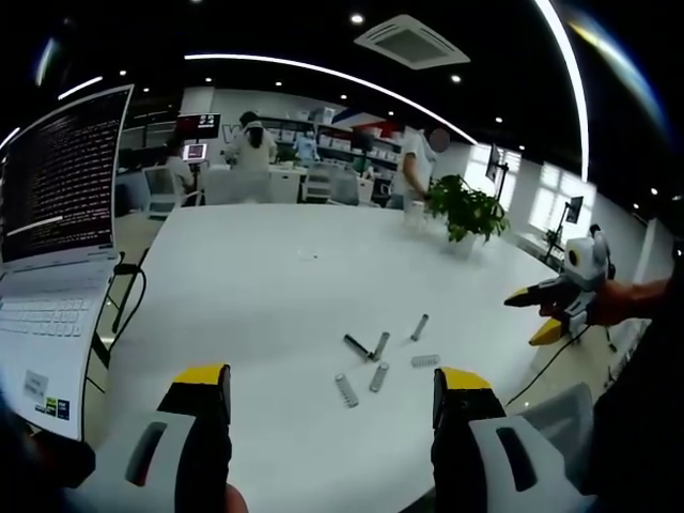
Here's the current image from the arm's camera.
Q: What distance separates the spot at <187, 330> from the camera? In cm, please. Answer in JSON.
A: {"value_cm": 31.6}
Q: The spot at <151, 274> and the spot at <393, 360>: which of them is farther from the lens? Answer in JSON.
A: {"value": "spot at <151, 274>"}
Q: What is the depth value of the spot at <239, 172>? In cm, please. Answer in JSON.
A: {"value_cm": 119.3}
